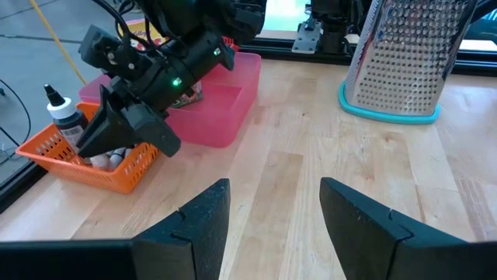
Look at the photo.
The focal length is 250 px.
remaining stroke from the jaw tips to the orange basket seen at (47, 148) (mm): 218
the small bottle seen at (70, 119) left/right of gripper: left
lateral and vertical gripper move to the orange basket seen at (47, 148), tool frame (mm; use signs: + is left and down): +287, +68
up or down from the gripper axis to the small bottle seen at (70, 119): down
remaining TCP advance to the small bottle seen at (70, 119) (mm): 205
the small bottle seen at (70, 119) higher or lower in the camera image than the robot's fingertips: higher
